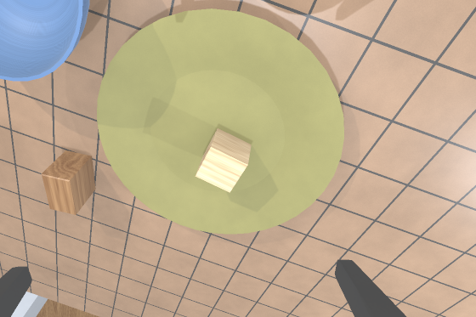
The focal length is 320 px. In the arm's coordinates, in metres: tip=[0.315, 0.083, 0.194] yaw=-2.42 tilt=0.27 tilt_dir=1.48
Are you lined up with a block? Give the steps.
Block: at (223, 161)
Spot straight below the gripper: (245, 69)
Error right in the image ≈ -0.012 m
Error up in the image ≈ -0.074 m
Image right, in the arm's axes = (cos(yaw), sin(yaw)) = (cos(-2.42), sin(-2.42)) = (-0.751, -0.661)
Image up, in the arm's axes = (-sin(yaw), cos(yaw)) = (0.661, -0.751)
Move = error right × image right + error up × image up = -0.012 × (-0.751, -0.661) + (-0.074) × (0.661, -0.751) = (-0.040, 0.064) m
New position = tip + move = (0.315, 0.083) + (-0.040, 0.064) = (0.275, 0.147) m
Distance to move = √((-0.040)² + 0.064²) = 0.075 m
Lined up (within 0.02 m)? 0.075 ≥ 0.02, so no
